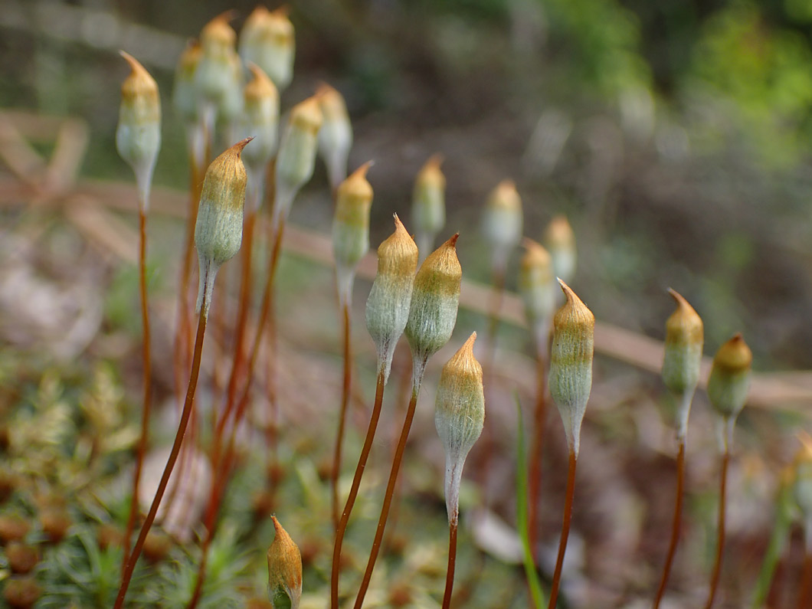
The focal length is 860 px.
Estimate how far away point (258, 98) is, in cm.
5.8
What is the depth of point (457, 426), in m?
0.045
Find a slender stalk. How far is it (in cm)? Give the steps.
Pixel: (147, 390)
Edge pixels: (121, 568), (144, 201)
Size in the image = √((144 − 121)² + (568 − 201)²) = 368 px
True size ≈ 2.3 cm
Distance from the camera = focal length × true size ÷ size in the image = 860 × 2.3 ÷ 368 = 5.4 cm
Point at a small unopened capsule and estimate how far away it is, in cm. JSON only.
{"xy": [459, 417], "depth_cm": 4.5}
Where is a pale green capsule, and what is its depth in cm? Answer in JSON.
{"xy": [219, 218], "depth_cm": 4.5}
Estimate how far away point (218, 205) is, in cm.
4.5
